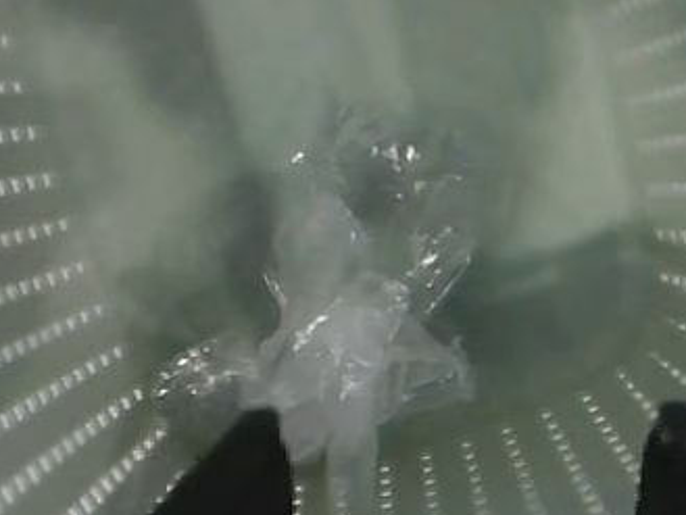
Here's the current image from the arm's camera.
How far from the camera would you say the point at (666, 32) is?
The point at (666, 32) sits about 21.3 centimetres away.
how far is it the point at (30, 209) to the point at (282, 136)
I get 5.8 centimetres.
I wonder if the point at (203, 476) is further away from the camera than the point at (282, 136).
No
